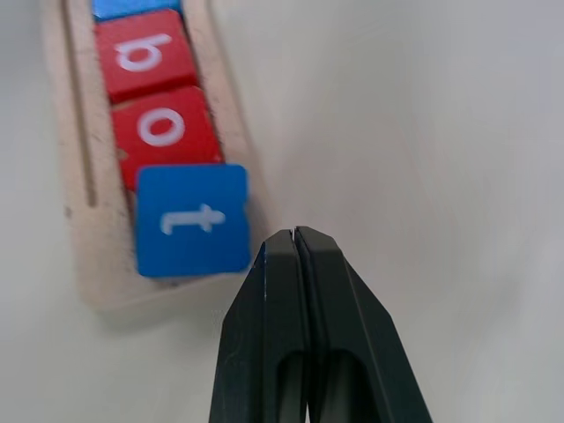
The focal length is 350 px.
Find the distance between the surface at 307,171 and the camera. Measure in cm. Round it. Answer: Its depth is about 13 centimeters.
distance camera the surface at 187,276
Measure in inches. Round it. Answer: It's 4 inches away.
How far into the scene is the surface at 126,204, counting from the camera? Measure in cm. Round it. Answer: It's about 10 centimeters away.
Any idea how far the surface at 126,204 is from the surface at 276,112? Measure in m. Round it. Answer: It comes to 0.06 meters.
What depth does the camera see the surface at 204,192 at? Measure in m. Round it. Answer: The surface at 204,192 sits about 0.10 meters away.
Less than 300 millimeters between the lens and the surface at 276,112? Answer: Yes.
